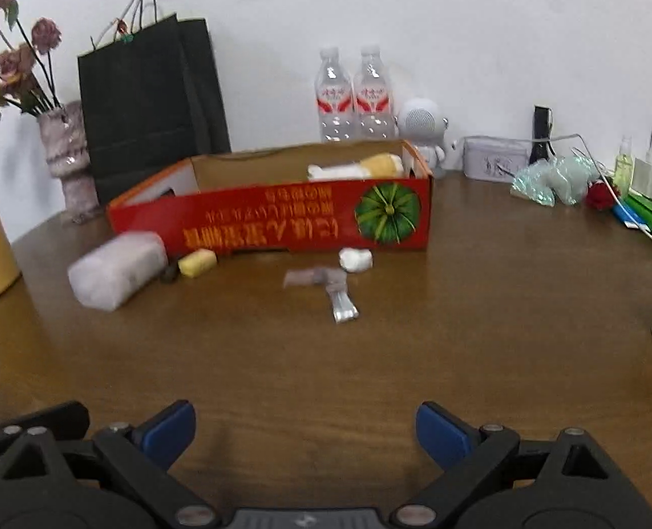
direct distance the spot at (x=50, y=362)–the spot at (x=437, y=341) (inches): 12
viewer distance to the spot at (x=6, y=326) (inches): 12
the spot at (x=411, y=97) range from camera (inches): 24
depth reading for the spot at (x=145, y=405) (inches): 8
